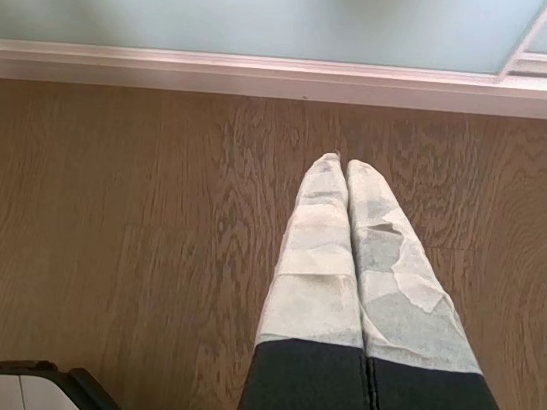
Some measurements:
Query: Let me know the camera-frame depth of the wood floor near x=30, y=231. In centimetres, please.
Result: 72.7 centimetres.
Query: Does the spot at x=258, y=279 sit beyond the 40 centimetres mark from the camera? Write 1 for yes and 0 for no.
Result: 1
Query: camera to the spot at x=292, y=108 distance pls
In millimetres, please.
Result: 770 millimetres.
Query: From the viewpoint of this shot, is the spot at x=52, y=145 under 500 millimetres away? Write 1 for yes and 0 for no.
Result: 0
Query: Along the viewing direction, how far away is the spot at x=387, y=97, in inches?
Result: 29.4 inches.
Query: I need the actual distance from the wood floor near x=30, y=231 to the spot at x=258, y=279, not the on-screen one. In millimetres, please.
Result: 333 millimetres.
